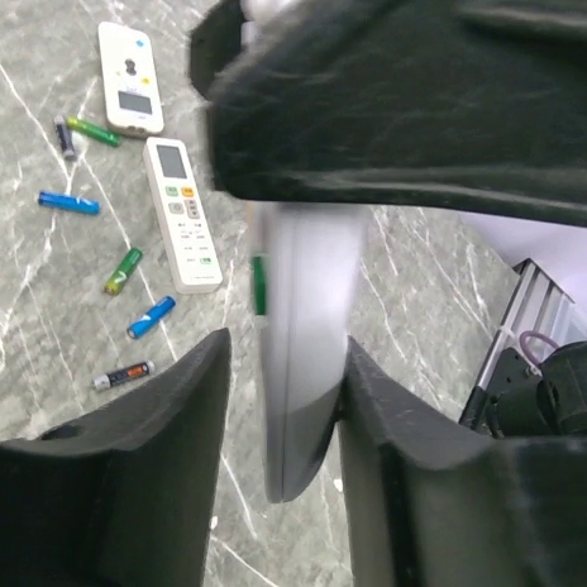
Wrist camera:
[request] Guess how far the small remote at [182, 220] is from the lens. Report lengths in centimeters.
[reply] 41.3 centimeters
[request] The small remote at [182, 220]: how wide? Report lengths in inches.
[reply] 1.5 inches
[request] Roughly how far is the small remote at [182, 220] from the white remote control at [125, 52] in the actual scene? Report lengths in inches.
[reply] 7.6 inches
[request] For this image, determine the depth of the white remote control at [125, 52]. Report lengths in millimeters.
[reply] 472 millimeters
